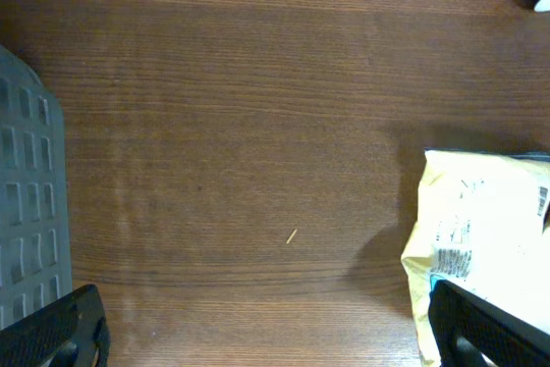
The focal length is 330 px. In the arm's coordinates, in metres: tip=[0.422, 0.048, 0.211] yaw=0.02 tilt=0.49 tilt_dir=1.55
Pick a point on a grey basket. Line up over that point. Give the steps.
Grey basket: at (6, 256)
Where the gripper would land: (262, 227)
Offset right in the picture ~ -0.158 m
Offset up in the picture ~ -0.010 m
Picture right, in the arm's axes = (cos(yaw), sin(yaw)) = (cos(0.02), sin(0.02)) = (1.000, 0.020)
Picture up, in the arm's axes = (-sin(yaw), cos(yaw)) = (-0.020, 1.000)
Move = offset right * picture right + offset up * picture up = -0.158 * (1.000, 0.020) + (-0.010) * (-0.020, 1.000) = (-0.158, -0.013) m
Target = tip + move = (0.422, 0.048) + (-0.158, -0.013) = (0.264, 0.035) m
Length of the move = sqrt((-0.158)**2 + (-0.013)**2) = 0.159 m
Lined up already (within 0.02 m)? 0.159 >= 0.02, so no
